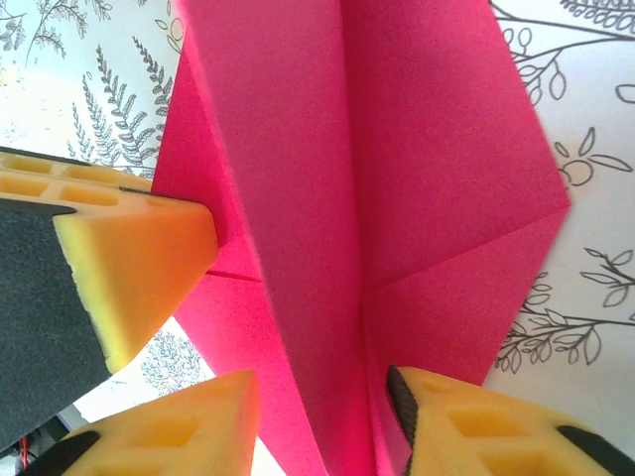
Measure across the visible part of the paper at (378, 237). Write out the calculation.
Physical span ~ 7.9 cm
Opposite edges: (220, 237), (551, 238)
Apparent span = sqrt((551 - 220)**2 + (238 - 237)**2) = 331 px
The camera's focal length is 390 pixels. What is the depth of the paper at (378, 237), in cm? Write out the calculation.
Depth = focal length * physical span / apparent span = 390 * 7.9 / 331 = 9.3 cm
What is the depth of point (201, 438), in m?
0.061
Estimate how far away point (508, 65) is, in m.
0.076
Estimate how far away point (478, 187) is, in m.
0.082
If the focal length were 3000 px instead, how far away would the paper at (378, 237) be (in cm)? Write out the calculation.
Depth = focal length * physical span / apparent span = 3000 * 7.9 / 331 = 71.6 cm
